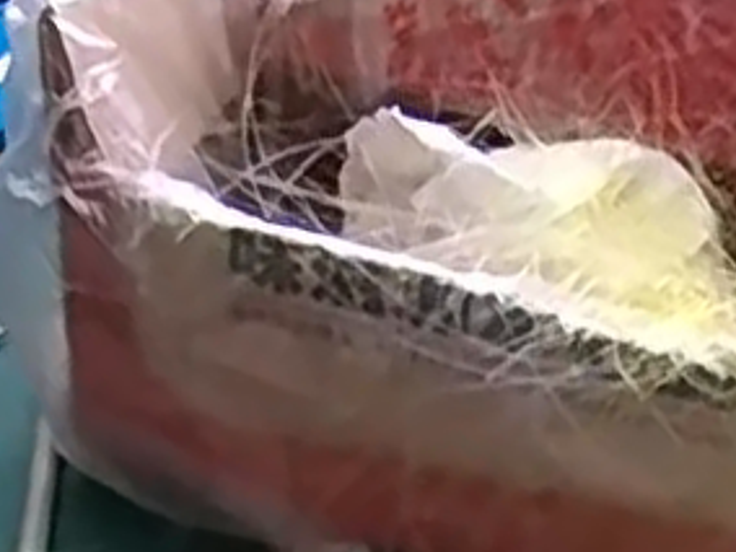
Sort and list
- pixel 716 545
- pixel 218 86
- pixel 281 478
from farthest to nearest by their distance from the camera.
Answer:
pixel 218 86 → pixel 281 478 → pixel 716 545

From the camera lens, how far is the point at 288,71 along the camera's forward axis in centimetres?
56.5

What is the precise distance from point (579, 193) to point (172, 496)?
0.537ft

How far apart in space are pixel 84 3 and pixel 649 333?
0.183 metres

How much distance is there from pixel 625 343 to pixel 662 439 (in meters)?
0.027

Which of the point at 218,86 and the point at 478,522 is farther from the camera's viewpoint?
the point at 218,86

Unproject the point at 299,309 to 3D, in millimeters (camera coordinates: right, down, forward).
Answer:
(-20, 10, 460)

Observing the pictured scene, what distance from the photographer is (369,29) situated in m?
0.555

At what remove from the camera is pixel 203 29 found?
1.713ft

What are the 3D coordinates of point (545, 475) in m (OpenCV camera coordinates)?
(0.048, 0.054, 0.436)

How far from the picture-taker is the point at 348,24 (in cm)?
55.7

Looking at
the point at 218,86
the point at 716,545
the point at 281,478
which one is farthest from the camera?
the point at 218,86

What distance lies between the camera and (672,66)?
20.69 inches

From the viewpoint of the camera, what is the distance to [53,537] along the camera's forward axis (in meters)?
0.515

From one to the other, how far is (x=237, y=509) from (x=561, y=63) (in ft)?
0.592

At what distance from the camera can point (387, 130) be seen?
53.6 centimetres

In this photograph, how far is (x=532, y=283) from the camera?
1.445 feet

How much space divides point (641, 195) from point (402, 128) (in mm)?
82

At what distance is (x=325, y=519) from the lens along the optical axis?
48.4 centimetres

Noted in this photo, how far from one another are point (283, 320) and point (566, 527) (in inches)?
3.91

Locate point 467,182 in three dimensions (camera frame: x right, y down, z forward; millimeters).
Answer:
(33, -31, 526)

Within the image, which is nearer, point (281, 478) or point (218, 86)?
point (281, 478)
